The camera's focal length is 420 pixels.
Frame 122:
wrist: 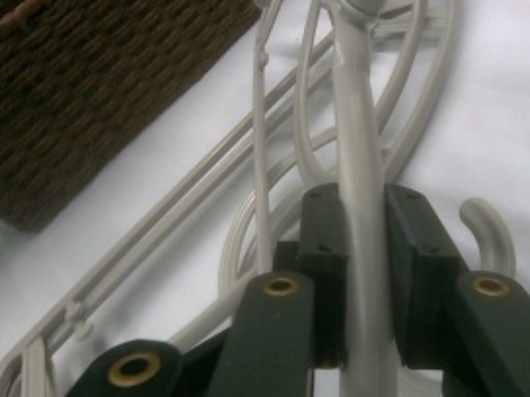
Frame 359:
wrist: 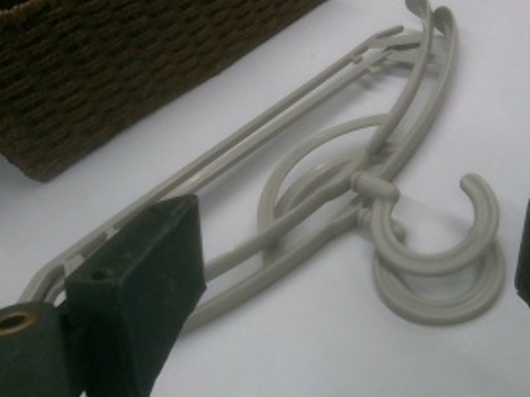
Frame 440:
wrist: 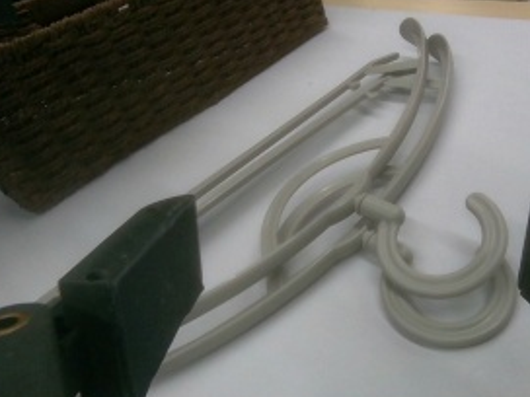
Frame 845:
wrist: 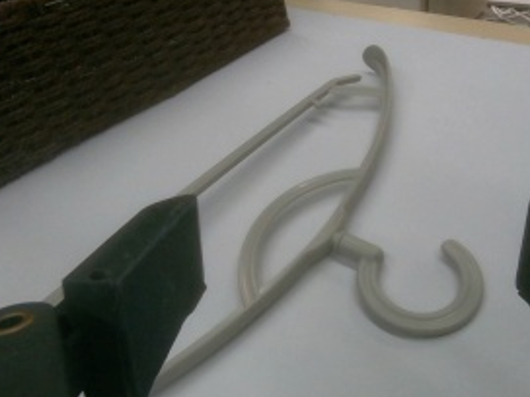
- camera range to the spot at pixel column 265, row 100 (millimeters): 391
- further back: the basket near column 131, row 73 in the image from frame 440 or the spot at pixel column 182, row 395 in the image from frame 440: basket near column 131, row 73 in the image from frame 440
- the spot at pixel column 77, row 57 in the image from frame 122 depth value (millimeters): 331
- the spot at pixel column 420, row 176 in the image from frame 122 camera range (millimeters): 199
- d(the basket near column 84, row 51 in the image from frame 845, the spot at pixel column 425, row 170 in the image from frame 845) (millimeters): 293
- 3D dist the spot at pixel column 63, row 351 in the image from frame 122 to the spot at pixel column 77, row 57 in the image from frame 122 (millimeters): 207
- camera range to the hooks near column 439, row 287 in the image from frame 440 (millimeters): 190
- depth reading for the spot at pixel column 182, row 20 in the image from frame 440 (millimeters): 386
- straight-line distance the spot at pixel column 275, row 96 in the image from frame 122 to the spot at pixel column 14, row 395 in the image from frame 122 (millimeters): 223
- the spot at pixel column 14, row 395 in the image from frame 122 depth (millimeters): 232
